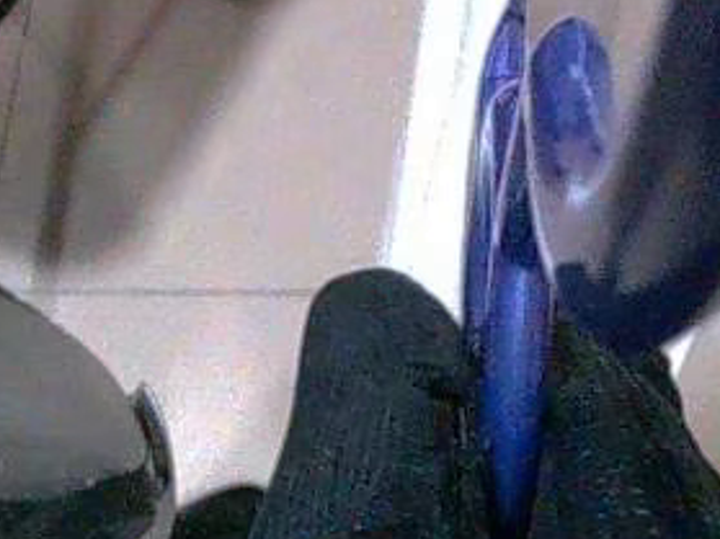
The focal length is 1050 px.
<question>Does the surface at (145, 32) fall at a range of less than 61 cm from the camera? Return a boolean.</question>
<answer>false</answer>
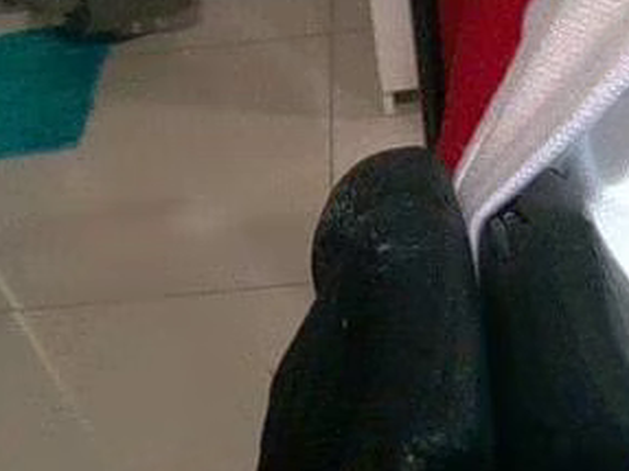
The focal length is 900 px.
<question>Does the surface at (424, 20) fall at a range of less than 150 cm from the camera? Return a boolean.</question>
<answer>true</answer>
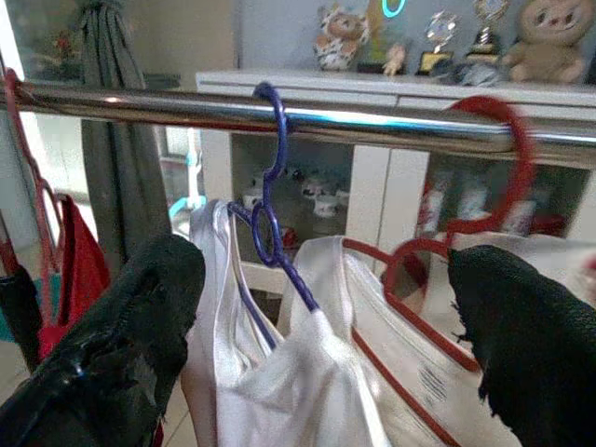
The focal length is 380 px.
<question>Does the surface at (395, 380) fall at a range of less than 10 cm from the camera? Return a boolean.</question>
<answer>false</answer>
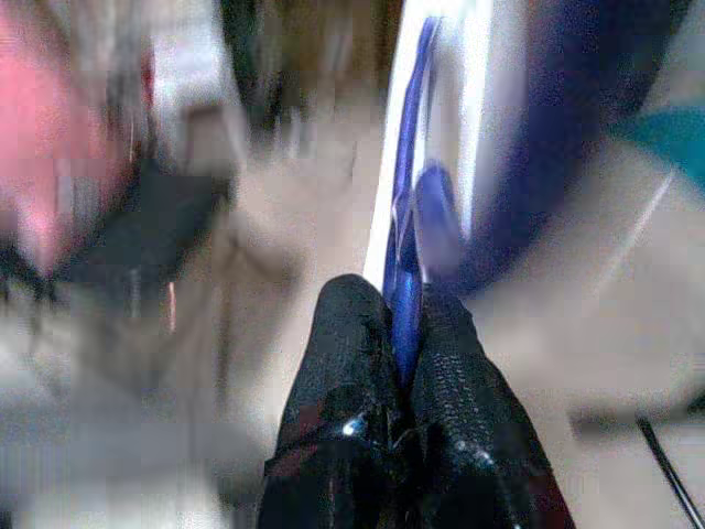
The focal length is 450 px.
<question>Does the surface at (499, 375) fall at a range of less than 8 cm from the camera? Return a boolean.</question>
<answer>true</answer>
